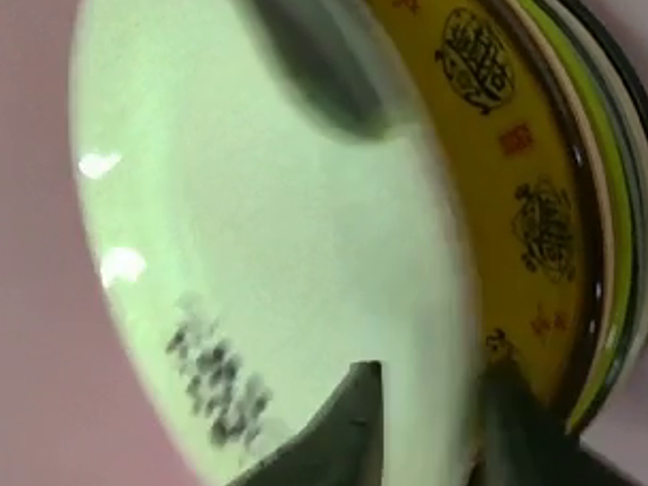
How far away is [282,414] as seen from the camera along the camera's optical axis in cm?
18.5

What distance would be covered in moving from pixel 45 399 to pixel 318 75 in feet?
0.71

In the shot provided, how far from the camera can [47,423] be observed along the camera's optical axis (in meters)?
0.33

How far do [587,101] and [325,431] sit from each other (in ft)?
0.31

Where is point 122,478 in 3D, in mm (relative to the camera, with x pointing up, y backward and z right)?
(-95, -351, -80)

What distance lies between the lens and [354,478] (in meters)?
0.10

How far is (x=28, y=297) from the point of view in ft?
1.02

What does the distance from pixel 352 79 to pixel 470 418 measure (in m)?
0.06

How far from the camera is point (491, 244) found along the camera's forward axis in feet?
0.52

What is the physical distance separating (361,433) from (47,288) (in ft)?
0.75

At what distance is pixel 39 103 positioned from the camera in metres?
0.30

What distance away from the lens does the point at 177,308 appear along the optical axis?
21.6cm

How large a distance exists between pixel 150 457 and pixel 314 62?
0.818 feet

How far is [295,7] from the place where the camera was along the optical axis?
151 millimetres

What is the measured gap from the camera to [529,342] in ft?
0.53

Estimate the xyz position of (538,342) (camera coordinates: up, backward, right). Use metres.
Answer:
(-0.019, -0.161, 0.042)

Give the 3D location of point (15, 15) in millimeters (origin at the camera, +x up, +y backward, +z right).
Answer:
(75, -295, -100)
